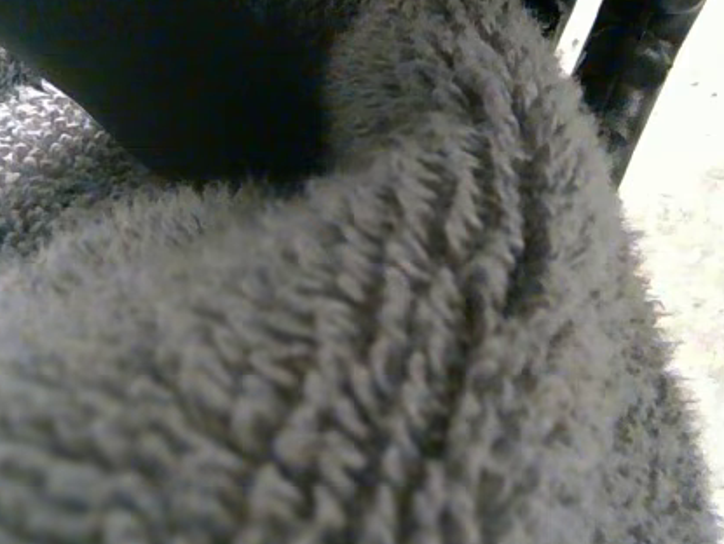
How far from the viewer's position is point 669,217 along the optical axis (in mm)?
657

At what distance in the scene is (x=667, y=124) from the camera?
2.180 feet

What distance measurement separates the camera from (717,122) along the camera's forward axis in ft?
2.13

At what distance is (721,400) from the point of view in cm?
63.1

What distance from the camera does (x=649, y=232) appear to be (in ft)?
2.17

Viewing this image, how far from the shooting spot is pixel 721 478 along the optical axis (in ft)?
2.05
